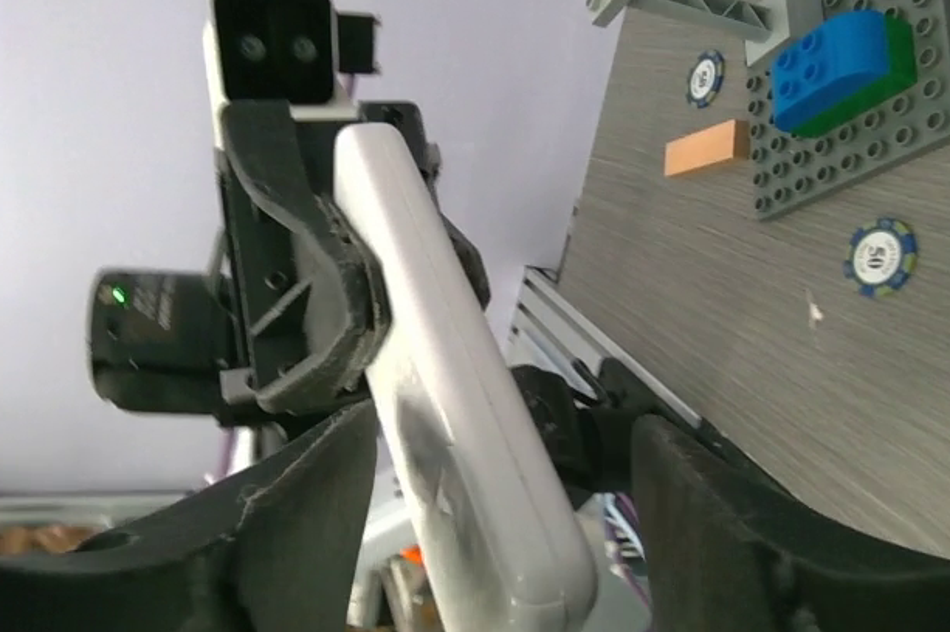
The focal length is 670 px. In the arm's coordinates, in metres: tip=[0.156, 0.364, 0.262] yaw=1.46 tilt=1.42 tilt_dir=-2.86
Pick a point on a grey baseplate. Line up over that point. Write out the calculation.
Grey baseplate: pixel (805, 168)
Spot straight below the gripper: (501, 424)
Error right in the picture ≈ -0.114 m (measured in the arm's xy plane; from this camera angle, the point appears right of the landing spot)
Error up in the picture ≈ 0.176 m
Picture right, in the arm's axes = (cos(yaw), sin(yaw)) = (cos(1.46), sin(1.46)) = (0.111, 0.994)
Picture up, in the arm's axes = (-sin(yaw), cos(yaw)) = (-0.994, 0.111)
Move = error right * picture right + error up * picture up = -0.114 * (0.111, 0.994) + 0.176 * (-0.994, 0.111) = (-0.188, -0.094) m
Goal = tip + move = (0.156, 0.364) + (-0.188, -0.094) = (-0.032, 0.270) m
Length of the move = sqrt((-0.188)^2 + (-0.094)^2) = 0.210 m
Lined up already (within 0.02 m)? 0.210 >= 0.02, so no
